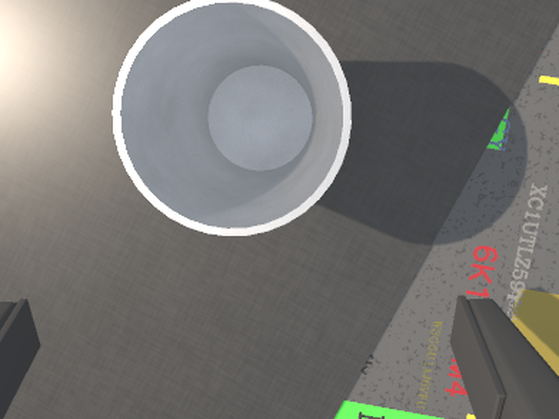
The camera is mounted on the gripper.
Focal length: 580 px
the surface at (165,185) depth value	0.24m
3D distance between the surface at (370,279) and the cup located at (232,115)	0.12m
the surface at (336,245) depth estimate	0.33m
the cup located at (232,115) camera depth	0.32m
camera range to the surface at (370,279)	0.33m
the surface at (7,189) distance from lens	0.34m
d(the surface at (532,319), the surface at (336,245))	0.12m
